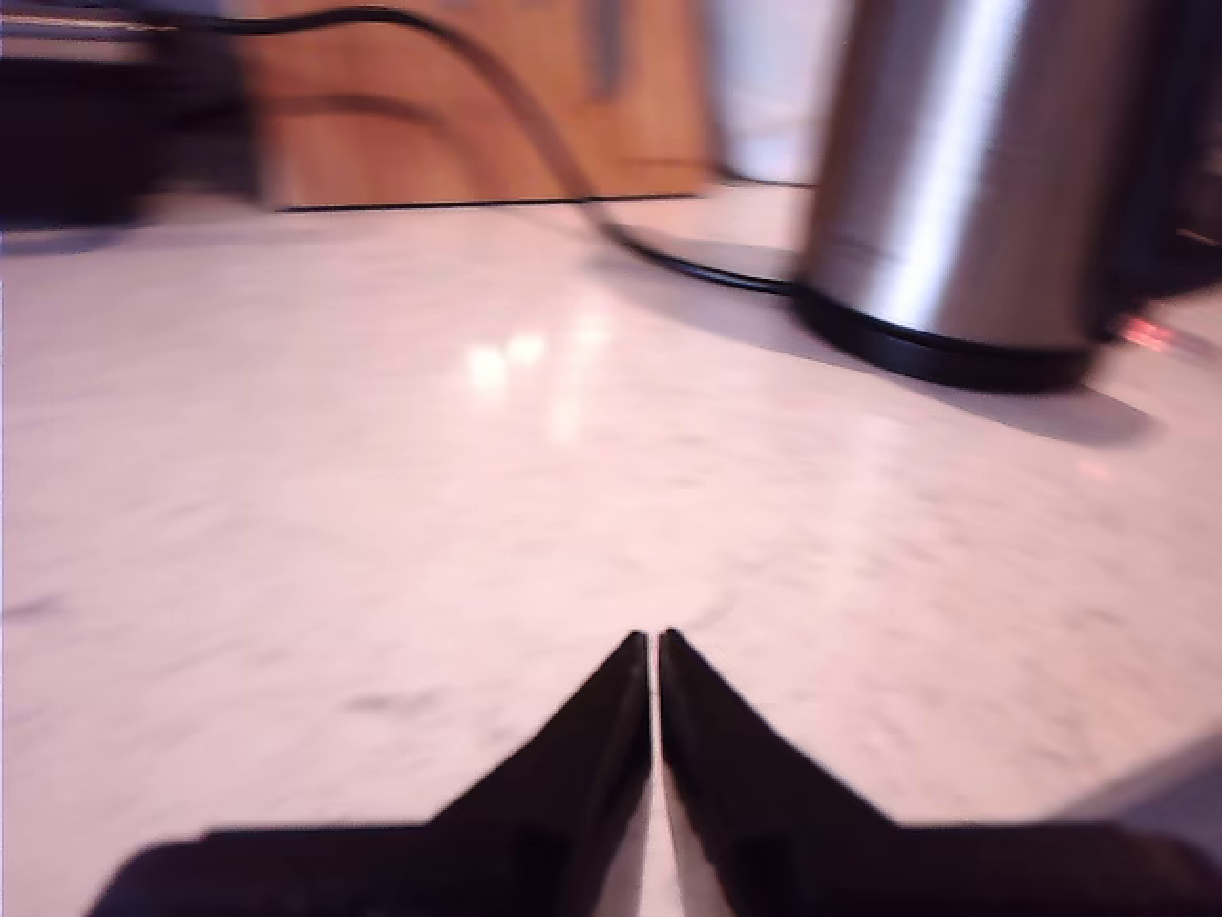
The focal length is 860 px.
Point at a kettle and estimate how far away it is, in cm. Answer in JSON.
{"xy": [974, 172], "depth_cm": 32.4}
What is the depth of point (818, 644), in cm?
21.5
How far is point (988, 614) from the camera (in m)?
0.234
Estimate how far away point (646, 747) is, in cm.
11.5
